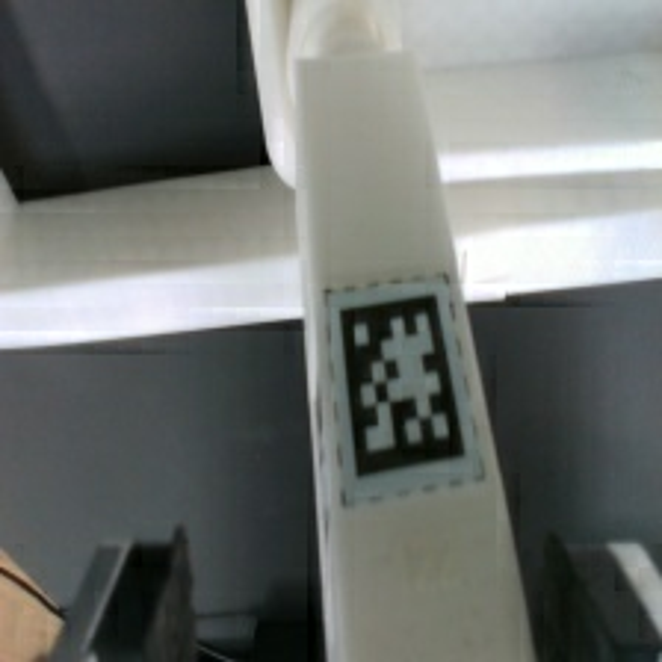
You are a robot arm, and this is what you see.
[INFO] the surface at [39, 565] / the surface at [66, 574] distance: 21 millimetres.
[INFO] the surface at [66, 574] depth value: 399 millimetres.
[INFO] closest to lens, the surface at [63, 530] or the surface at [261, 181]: The surface at [261, 181].
